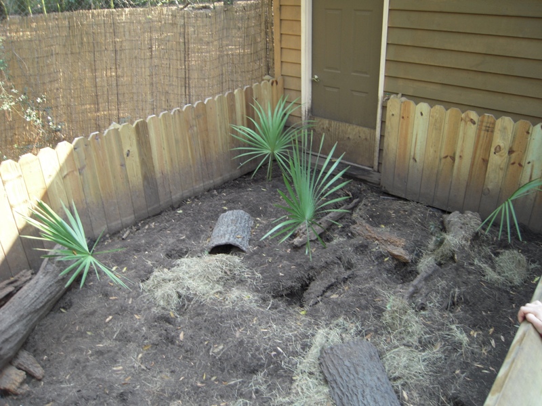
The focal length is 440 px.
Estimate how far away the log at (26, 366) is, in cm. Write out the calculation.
Endpoints: (15, 355), (44, 373)
Physical size: about 21.6 cm
Size in the image = sqrt((44 - 15)^2 + (373 - 355)^2) = 34 px
Distance = focal length * physical size / size in the image = 440 * 21.6 / 34 = 279.5 cm
